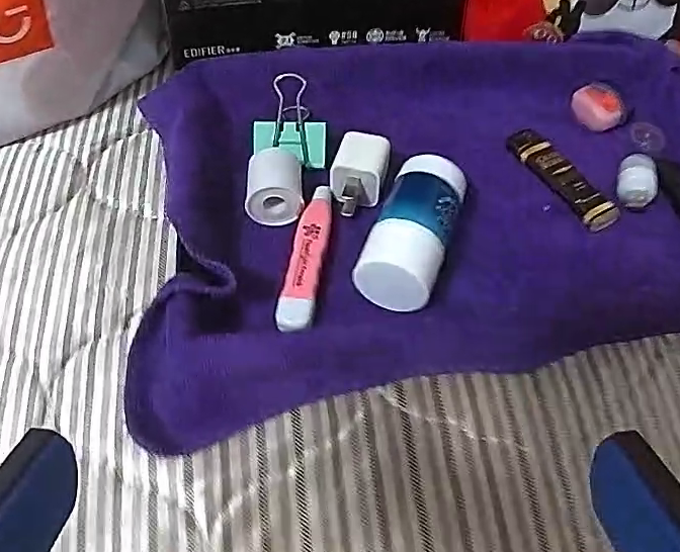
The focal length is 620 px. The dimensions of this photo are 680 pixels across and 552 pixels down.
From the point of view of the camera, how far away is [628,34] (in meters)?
0.384

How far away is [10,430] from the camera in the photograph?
0.835 ft

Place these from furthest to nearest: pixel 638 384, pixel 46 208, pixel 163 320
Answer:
pixel 46 208 > pixel 638 384 > pixel 163 320

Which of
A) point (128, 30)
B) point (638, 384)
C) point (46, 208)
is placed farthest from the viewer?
point (128, 30)

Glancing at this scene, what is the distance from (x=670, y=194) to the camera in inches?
13.25

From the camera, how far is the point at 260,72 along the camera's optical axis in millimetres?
367

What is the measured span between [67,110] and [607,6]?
380 millimetres

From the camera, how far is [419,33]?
417 millimetres

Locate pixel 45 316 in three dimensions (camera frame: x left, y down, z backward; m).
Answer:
(0.152, 0.022, -0.294)

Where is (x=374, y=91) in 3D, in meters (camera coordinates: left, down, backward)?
(-0.022, -0.117, -0.381)

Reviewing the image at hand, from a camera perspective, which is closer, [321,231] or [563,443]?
[563,443]

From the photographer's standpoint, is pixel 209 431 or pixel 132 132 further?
pixel 132 132

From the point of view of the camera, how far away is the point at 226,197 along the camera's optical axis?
32.7 centimetres

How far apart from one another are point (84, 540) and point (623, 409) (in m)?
0.246

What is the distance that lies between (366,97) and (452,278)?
143 mm

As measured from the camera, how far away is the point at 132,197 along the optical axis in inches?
13.58

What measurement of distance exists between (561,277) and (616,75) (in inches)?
7.17

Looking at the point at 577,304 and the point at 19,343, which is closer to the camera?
the point at 577,304

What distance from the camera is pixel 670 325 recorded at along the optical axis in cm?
27.8

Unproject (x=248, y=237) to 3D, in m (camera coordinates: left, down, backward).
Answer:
(0.047, -0.020, -0.319)

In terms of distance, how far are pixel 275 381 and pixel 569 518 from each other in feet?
0.451

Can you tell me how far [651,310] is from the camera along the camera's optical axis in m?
0.263

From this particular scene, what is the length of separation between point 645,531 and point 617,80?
382 mm
